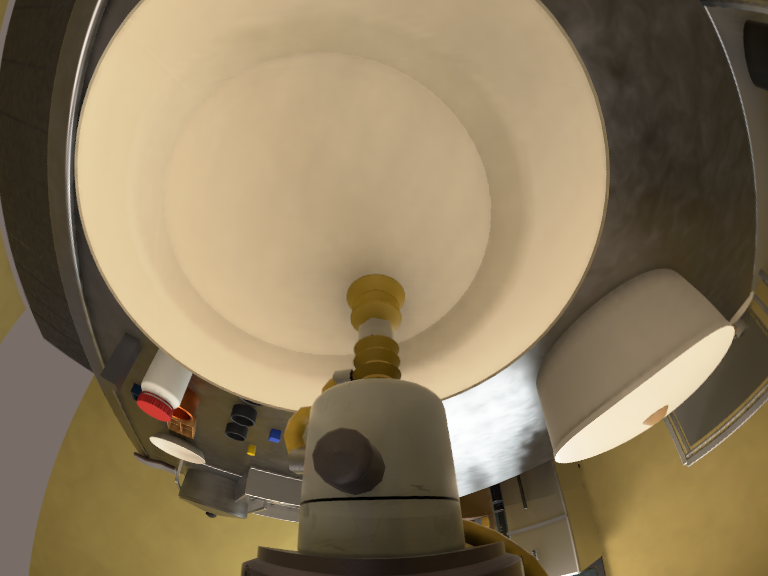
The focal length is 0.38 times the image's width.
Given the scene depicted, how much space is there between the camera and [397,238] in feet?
0.350

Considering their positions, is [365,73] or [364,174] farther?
[364,174]

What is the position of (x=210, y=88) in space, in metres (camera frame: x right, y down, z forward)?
(-0.056, -0.064, 0.067)

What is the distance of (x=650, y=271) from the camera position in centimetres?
39.2

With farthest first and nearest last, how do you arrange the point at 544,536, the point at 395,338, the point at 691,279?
1. the point at 544,536
2. the point at 691,279
3. the point at 395,338

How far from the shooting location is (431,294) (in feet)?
0.406

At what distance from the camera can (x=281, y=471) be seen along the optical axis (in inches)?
38.11

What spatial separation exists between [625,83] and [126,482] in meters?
3.591

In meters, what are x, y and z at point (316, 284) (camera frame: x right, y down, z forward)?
(-0.028, -0.001, 0.119)

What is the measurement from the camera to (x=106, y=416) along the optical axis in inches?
69.41

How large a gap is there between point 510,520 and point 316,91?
2.992 meters

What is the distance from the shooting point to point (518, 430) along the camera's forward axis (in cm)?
76.8

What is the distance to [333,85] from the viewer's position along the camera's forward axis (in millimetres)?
73

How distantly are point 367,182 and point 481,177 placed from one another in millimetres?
39

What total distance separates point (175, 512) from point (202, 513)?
27.0cm

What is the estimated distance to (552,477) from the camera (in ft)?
5.821

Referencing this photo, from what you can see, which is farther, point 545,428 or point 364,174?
point 545,428

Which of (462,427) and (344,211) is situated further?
(462,427)

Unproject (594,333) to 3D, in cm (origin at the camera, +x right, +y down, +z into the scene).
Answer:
(36.3, 7.9, 41.1)

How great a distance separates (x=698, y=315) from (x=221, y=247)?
610mm

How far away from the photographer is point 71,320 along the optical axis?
1.696 meters

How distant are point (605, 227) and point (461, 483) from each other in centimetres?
134.0

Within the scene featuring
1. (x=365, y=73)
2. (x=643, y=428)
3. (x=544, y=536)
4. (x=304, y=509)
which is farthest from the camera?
(x=544, y=536)
